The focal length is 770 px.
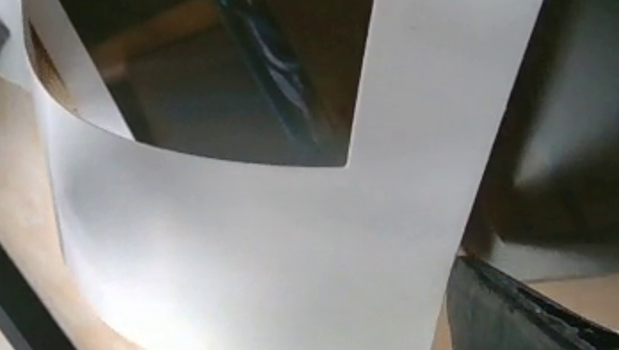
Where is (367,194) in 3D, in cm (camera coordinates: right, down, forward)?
(1.1, 0.4, 15.9)

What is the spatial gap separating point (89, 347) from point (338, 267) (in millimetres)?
162

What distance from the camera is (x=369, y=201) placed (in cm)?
16.0

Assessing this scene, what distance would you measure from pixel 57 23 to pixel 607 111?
0.472 feet

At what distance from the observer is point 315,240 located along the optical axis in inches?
6.58

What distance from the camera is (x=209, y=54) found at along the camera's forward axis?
0.178 metres

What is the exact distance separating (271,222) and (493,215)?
46 mm

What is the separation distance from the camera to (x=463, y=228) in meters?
0.159

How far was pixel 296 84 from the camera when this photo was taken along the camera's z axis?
0.167 meters

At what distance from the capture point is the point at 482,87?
14.2cm

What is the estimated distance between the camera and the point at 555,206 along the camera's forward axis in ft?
0.480

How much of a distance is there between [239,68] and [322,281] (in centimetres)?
5.2

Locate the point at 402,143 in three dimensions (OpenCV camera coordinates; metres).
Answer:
(0.018, -0.006, 0.153)

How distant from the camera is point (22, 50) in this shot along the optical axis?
0.223 meters

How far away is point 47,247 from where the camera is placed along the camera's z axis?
27.6cm

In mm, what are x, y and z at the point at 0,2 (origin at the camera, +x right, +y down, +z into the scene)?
(-91, -51, 218)
